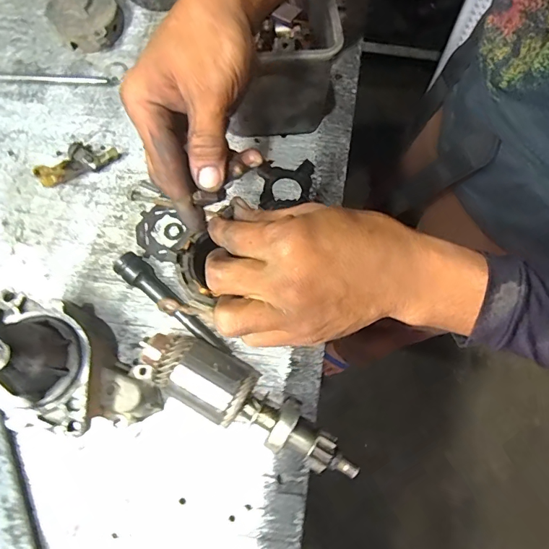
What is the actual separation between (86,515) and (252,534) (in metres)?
0.132

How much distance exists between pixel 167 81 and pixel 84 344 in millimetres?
192

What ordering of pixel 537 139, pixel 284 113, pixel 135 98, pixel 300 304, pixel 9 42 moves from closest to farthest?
pixel 300 304
pixel 135 98
pixel 537 139
pixel 284 113
pixel 9 42

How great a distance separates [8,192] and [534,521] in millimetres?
1436

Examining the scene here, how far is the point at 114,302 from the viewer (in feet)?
1.227

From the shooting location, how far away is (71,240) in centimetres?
39.1

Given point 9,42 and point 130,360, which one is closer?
point 130,360

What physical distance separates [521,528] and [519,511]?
1.71 inches

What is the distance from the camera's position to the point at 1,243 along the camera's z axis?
1.266 feet

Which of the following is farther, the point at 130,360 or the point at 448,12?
the point at 448,12

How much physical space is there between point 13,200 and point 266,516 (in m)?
0.368

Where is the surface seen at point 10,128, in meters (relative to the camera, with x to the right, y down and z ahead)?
(-0.268, -0.148, 0.423)

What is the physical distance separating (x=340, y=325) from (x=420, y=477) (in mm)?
1105

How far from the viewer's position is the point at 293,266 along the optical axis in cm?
22.3

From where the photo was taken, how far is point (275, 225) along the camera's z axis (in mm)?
226

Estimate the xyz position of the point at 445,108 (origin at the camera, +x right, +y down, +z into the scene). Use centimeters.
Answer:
(20.8, -20.2, 50.7)

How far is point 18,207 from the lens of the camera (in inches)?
15.73

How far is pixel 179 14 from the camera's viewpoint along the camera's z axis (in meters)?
0.244

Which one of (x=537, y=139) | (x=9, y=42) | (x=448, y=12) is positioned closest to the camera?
(x=537, y=139)

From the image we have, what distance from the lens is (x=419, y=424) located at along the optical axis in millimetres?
1216

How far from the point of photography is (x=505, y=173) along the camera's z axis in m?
0.396

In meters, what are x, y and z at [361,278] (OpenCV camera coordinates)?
(0.049, 0.002, 0.235)

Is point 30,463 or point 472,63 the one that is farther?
point 472,63
